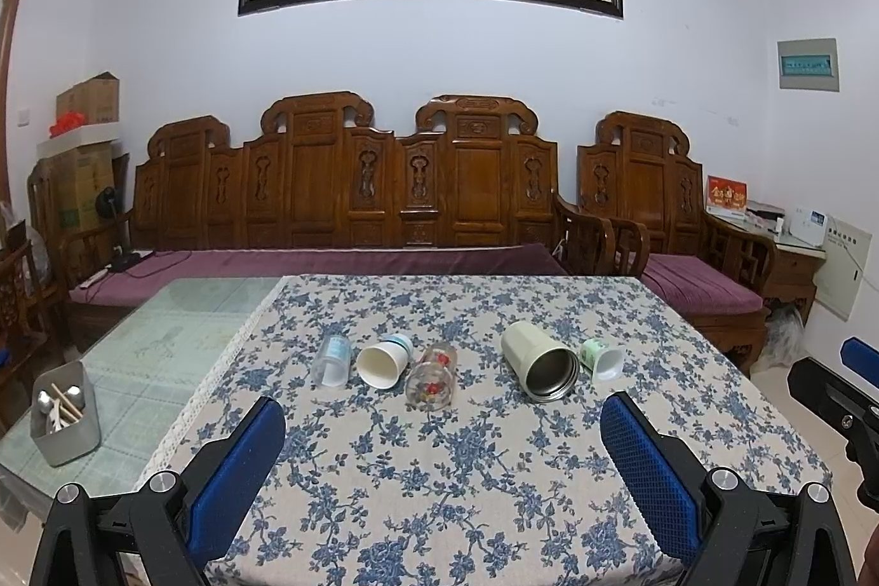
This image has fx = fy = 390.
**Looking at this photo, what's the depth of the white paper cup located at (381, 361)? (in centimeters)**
57.8

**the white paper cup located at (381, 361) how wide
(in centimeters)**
6.7

